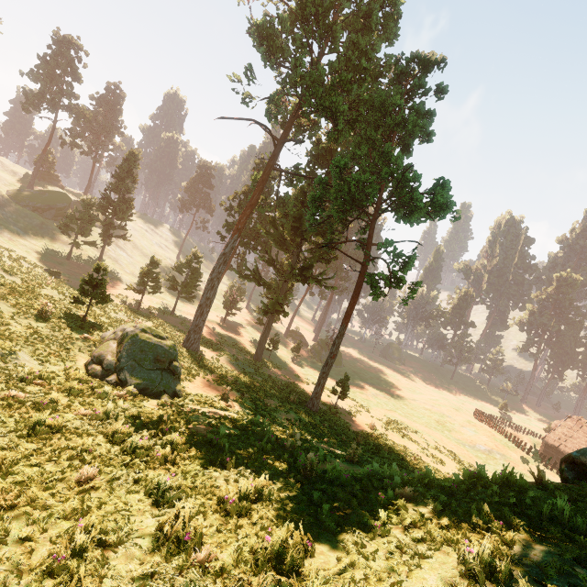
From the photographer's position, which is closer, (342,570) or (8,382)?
(342,570)

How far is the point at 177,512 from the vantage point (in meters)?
4.54

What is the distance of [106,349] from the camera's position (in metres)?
12.7

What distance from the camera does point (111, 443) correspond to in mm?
7016

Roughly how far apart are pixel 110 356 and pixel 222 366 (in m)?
13.0

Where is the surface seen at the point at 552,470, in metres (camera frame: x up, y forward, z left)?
(-21.79, 36.03, -31.81)

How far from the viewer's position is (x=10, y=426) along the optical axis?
6.46m

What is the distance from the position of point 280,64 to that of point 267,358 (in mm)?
31326

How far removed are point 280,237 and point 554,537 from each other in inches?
1250

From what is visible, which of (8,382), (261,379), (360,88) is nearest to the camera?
(8,382)

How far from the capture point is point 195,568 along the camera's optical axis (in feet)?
12.3

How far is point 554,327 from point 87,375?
99277mm

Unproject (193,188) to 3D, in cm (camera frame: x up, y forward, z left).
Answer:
(2451, 6850, 2344)

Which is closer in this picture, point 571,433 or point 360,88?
point 360,88

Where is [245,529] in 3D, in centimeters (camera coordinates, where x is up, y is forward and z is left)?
(-381, 473, 78)

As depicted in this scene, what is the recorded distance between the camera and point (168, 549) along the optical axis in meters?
4.02

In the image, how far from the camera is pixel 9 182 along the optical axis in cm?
4562

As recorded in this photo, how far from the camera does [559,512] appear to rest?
4906 millimetres

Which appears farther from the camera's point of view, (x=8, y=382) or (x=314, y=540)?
(x=8, y=382)

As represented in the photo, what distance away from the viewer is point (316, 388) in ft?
80.0

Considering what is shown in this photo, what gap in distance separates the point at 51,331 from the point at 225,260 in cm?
1409

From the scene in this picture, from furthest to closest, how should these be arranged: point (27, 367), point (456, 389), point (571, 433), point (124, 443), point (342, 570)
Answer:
point (456, 389), point (571, 433), point (27, 367), point (124, 443), point (342, 570)

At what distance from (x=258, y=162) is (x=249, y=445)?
123 ft
